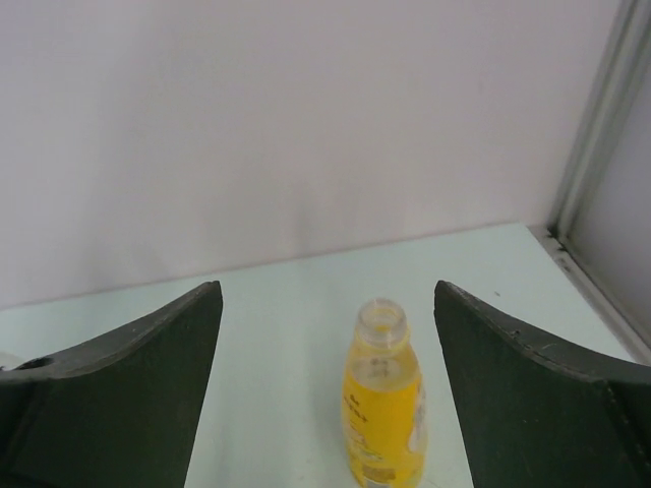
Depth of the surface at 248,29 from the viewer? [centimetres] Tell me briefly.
38.0 cm from the camera.
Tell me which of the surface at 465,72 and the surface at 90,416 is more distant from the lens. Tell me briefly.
The surface at 465,72 sits farther back.
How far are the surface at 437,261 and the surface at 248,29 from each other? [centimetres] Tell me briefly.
Approximately 36.5 cm.
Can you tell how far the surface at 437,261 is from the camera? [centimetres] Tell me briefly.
Around 54.9 cm.
